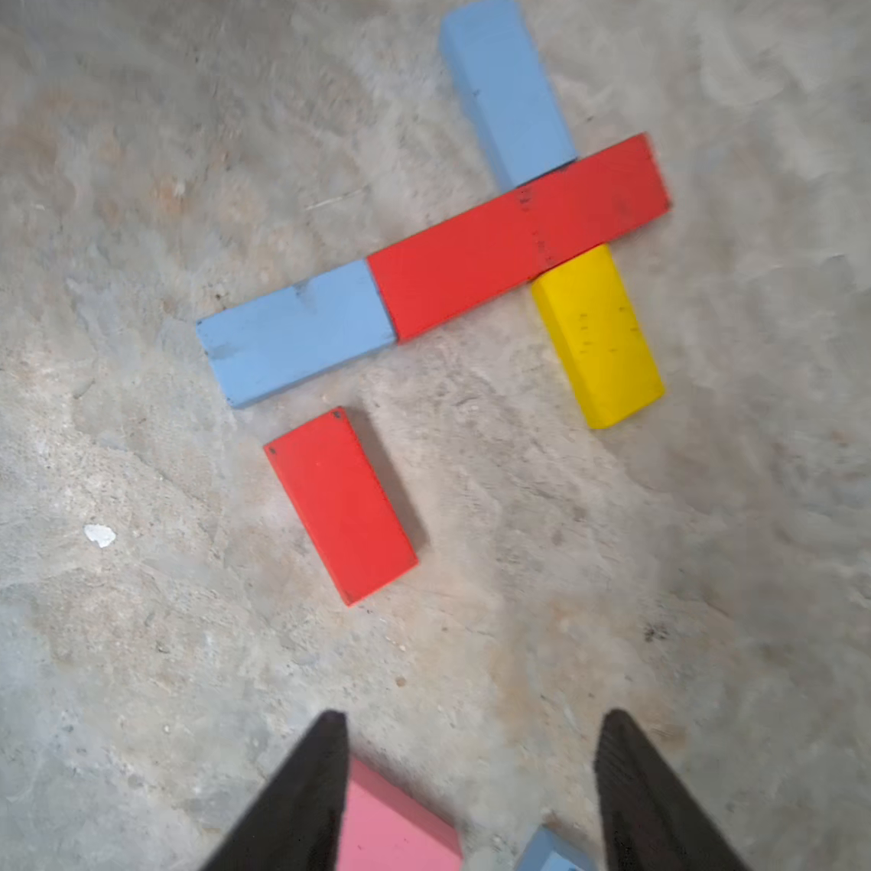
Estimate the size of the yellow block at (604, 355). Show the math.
Physical span ≈ 6.1 cm
Edges: (566, 261), (629, 415)
Span in the image = √((629 − 566)² + (415 − 261)²) = 166 px
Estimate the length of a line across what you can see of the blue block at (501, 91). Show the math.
Physical span ≈ 3.3 cm
Edges: (464, 107), (544, 74)
Span in the image = √((544 − 464)² + (107 − 74)²) = 87 px
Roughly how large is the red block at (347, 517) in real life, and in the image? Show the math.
Physical span ≈ 5.9 cm
Edges: (302, 425), (382, 586)
Span in the image = √((382 − 302)² + (586 − 425)²) = 180 px
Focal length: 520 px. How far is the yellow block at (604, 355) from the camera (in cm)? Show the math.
Depth = focal length × physical span / span in the image = 520 × 6.1 / 166 = 19.1 cm
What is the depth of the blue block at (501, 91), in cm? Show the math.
Depth = focal length × physical span / span in the image = 520 × 3.3 / 87 = 19.7 cm
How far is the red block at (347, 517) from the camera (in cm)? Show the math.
Depth = focal length × physical span / span in the image = 520 × 5.9 / 180 = 17.0 cm
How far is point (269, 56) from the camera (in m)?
0.19
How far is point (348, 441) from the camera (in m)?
0.18
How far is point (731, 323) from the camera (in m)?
0.23
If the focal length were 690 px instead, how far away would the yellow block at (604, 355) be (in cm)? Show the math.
Depth = focal length × physical span / span in the image = 690 × 6.1 / 166 = 25.4 cm
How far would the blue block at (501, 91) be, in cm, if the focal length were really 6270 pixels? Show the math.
Depth = focal length × physical span / span in the image = 6270 × 3.3 / 87 = 237.8 cm
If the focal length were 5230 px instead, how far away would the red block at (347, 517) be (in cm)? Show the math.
Depth = focal length × physical span / span in the image = 5230 × 5.9 / 180 = 171.4 cm
